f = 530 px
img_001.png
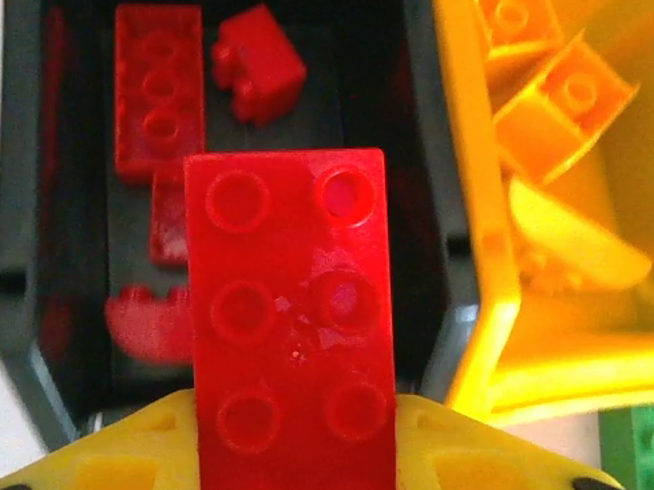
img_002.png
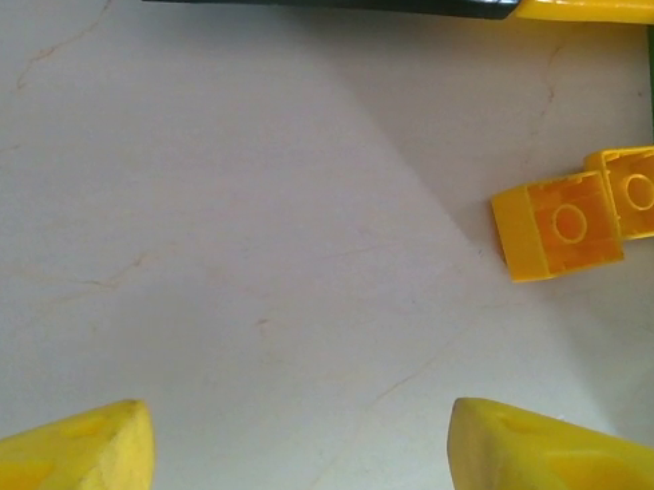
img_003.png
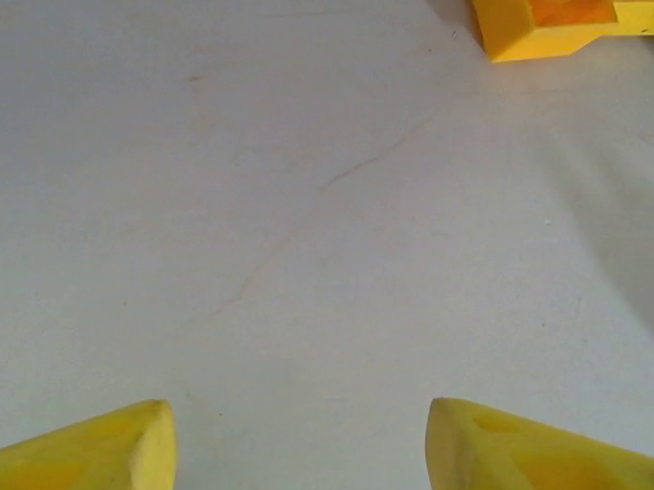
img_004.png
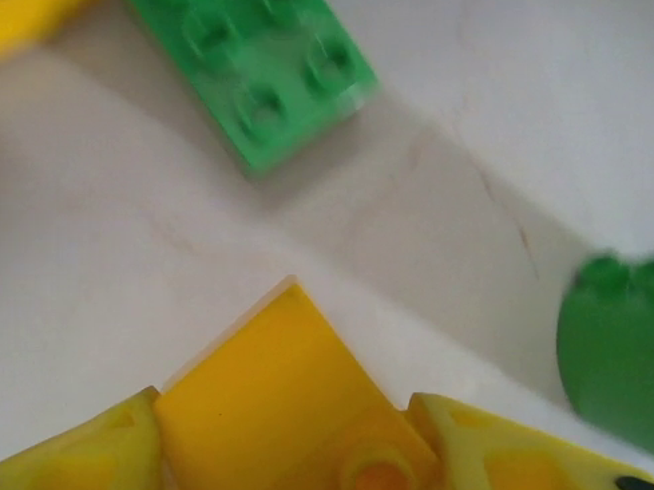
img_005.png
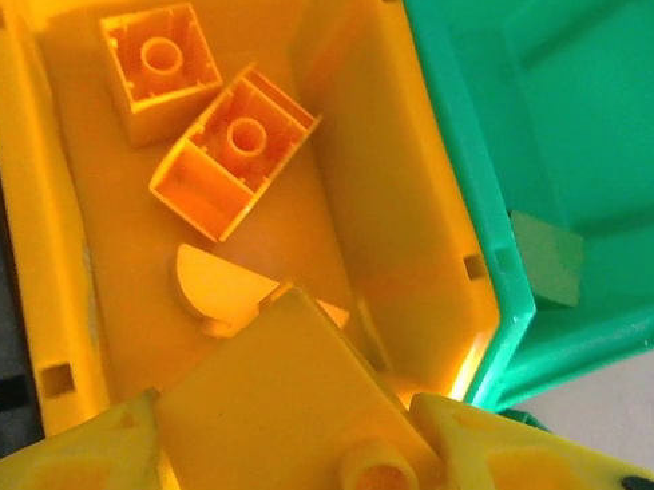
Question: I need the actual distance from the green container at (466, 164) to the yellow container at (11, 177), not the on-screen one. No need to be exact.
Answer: 12 cm.

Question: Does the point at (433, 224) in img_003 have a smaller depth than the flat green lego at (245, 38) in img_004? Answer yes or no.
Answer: No.

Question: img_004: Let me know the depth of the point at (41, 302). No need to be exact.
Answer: 11 cm.

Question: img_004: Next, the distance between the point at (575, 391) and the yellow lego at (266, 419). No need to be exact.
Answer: 9 cm.

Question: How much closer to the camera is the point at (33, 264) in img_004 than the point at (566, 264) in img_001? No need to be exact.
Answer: 9 cm.

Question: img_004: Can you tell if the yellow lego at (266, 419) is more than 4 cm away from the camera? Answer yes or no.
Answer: Yes.

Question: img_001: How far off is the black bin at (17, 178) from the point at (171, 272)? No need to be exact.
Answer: 8 cm.

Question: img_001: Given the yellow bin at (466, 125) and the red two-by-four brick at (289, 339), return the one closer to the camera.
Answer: The red two-by-four brick.

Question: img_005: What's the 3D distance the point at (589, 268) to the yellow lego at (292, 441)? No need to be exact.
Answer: 23 cm.

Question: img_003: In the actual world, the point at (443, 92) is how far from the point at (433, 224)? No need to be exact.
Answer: 4 cm.

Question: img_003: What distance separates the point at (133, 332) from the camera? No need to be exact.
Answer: 12 cm.

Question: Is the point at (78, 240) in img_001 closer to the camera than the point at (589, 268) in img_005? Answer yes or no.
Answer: Yes.

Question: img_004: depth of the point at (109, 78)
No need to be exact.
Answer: 11 cm.

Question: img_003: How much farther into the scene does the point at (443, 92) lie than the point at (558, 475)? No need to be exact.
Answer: 8 cm.

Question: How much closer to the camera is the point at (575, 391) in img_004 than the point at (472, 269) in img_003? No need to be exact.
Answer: 2 cm.

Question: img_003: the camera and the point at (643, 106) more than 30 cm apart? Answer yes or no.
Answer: No.

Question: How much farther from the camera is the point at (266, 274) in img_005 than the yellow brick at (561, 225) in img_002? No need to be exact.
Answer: 3 cm.

